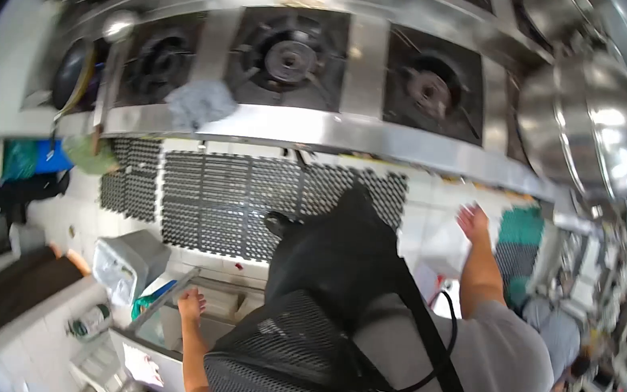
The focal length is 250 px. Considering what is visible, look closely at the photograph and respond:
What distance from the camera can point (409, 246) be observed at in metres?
1.327

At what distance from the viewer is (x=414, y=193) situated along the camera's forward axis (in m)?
1.332

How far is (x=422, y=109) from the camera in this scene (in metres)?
0.592

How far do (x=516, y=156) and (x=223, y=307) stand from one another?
1.390 meters

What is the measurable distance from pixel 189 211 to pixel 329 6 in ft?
4.144

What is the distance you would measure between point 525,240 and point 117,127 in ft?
8.149

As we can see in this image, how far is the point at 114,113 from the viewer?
1.802ft

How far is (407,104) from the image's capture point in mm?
524

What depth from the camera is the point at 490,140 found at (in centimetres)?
52.2

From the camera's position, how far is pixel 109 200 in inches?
49.53

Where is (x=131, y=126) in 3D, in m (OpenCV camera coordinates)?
(-0.564, -0.226, 0.590)

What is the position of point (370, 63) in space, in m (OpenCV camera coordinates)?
(0.132, -0.317, 0.516)

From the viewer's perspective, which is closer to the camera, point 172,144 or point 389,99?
point 389,99

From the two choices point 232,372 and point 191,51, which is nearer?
point 232,372

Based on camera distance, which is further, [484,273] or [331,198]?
[331,198]

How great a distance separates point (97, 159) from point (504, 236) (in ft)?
9.444

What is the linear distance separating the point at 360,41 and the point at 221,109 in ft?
1.218

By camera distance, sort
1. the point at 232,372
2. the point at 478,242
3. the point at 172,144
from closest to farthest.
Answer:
the point at 232,372, the point at 478,242, the point at 172,144

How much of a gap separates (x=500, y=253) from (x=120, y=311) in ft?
9.609

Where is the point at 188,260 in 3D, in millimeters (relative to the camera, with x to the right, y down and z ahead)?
(-785, 394, 1368)

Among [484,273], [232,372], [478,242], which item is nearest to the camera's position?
[232,372]

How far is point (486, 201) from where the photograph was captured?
1.264 metres

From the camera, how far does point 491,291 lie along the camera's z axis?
1.142 ft
